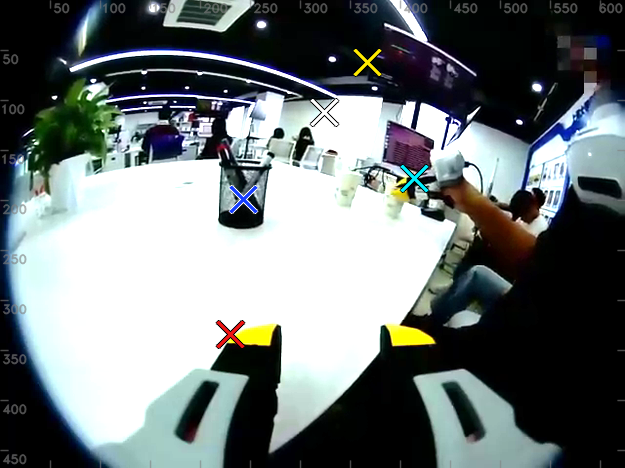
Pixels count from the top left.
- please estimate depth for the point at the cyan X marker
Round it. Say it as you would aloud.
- forty-six centimetres
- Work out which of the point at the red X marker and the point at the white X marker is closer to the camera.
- the point at the red X marker
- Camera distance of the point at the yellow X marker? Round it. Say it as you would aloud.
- two hundred ninety-eight centimetres
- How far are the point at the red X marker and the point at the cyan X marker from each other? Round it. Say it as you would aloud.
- forty-nine centimetres
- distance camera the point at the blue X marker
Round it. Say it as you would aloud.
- twenty-nine centimetres
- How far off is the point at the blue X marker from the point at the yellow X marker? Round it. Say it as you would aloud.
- four hundred forty-seven centimetres
